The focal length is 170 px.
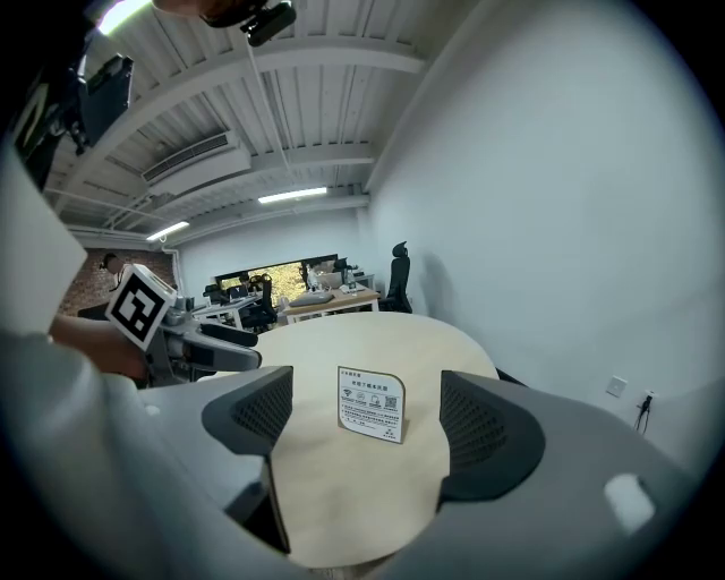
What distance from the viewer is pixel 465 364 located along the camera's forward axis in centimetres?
38.0

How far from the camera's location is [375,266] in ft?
12.853

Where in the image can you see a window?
[272, 276]

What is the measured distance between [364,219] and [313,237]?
1313 mm

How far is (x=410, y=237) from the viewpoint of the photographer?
2138 millimetres

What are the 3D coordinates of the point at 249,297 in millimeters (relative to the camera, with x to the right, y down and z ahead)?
(-1944, 163, 2534)

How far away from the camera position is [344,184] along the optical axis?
363.5 cm

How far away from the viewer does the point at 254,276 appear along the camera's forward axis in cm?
339.8

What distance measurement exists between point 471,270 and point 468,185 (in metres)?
0.662

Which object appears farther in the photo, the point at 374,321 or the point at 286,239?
the point at 286,239

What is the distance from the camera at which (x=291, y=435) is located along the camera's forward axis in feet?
0.785

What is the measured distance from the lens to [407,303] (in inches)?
72.42

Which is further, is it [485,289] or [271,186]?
[271,186]

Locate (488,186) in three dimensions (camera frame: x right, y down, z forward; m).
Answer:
(0.809, -0.671, 0.896)

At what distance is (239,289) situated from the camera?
256.3 centimetres

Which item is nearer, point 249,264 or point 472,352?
point 472,352

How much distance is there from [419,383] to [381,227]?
10.049 ft

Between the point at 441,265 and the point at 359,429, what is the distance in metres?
1.671
